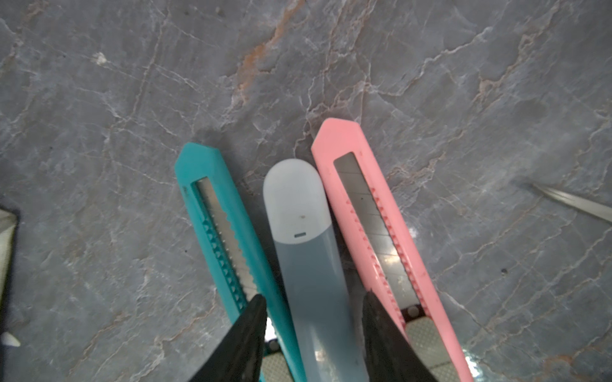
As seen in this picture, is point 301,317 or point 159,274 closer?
point 301,317

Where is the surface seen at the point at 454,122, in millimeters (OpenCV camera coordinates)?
(68, -28, 101)

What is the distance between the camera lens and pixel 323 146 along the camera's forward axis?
0.097 metres

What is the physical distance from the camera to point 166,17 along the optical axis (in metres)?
0.103

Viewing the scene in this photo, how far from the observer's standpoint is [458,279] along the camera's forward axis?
0.356ft

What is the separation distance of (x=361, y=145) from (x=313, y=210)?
34mm

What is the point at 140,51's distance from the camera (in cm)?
10.5

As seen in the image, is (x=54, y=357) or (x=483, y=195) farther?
(x=54, y=357)

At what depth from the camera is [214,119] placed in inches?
4.19

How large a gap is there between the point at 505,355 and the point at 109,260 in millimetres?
216

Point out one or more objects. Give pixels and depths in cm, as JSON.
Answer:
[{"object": "teal art knife", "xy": [212, 205], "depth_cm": 10.2}]

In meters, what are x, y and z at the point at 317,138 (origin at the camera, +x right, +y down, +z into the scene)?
(0.004, -0.020, 0.097)

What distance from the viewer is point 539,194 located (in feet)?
0.334

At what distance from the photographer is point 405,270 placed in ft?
0.327

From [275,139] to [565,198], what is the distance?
0.138m

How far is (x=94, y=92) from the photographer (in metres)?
0.109

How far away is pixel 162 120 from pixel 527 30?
0.174 meters
